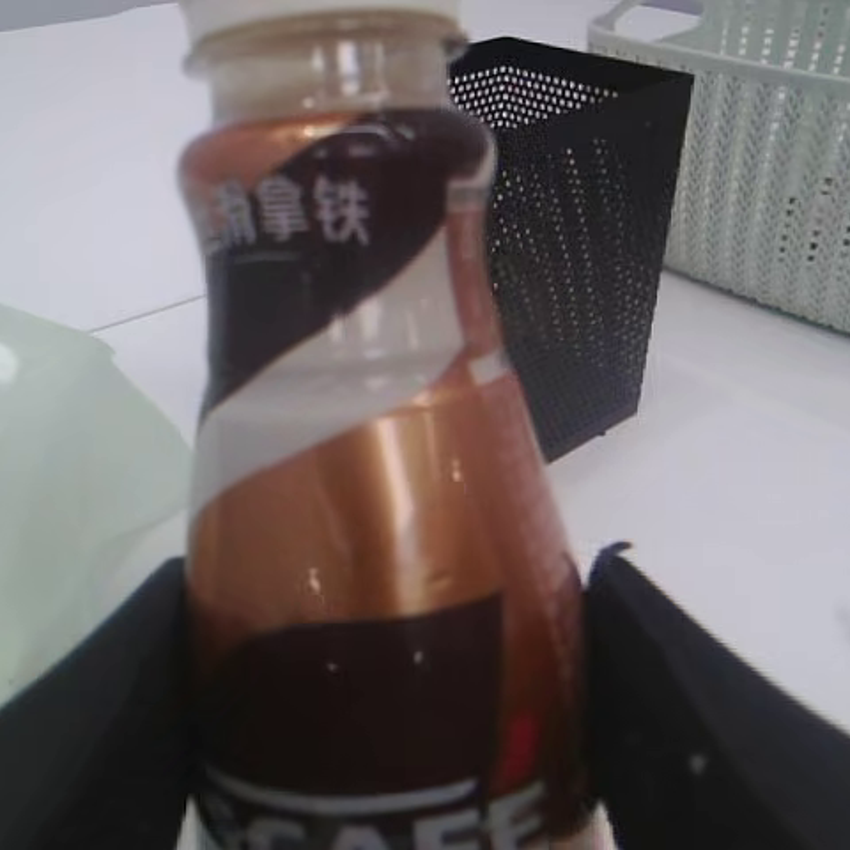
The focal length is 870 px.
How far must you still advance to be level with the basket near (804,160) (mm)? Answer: approx. 210mm
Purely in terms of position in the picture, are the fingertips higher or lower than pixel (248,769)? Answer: higher
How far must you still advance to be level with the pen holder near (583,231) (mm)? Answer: approx. 124mm
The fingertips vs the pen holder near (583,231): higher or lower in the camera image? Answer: lower
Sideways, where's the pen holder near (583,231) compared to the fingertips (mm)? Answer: right by 49mm
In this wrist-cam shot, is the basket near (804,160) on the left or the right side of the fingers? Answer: right
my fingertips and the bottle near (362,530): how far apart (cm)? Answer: approx. 4cm
